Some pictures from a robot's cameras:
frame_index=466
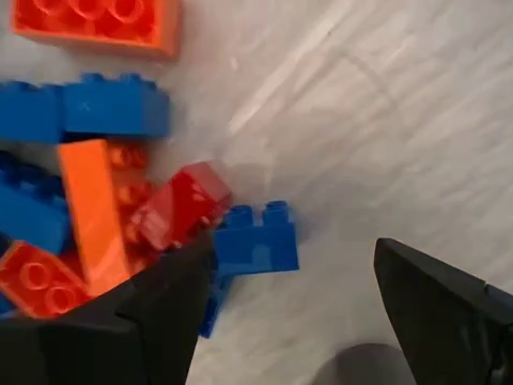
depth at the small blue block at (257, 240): 0.129 meters.
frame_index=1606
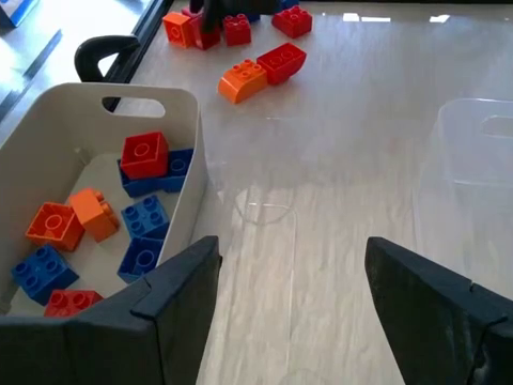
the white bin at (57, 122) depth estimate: 0.294 meters.
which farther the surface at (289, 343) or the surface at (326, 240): The surface at (326, 240).
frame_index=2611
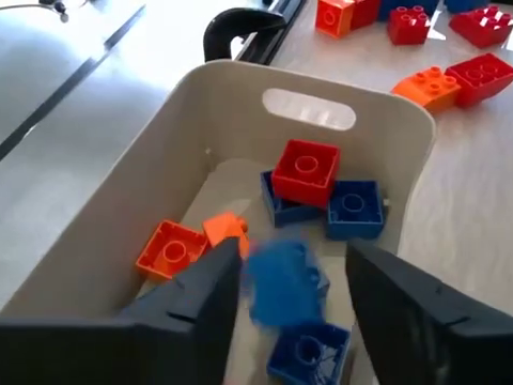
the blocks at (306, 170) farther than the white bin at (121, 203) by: 0.034 meters.
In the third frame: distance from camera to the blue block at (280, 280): 0.186 meters.
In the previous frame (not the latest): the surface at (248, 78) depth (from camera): 0.375 meters.
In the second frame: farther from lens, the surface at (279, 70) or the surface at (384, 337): The surface at (279, 70).
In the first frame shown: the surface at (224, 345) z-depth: 0.177 meters.
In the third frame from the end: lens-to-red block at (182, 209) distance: 0.137 meters.
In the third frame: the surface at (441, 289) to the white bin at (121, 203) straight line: 0.145 meters.
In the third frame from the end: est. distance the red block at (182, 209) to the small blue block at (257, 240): 0.033 meters.
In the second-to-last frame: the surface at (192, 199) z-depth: 0.273 meters.
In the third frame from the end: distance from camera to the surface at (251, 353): 0.176 meters.
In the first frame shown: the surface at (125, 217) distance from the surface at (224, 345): 0.086 meters.
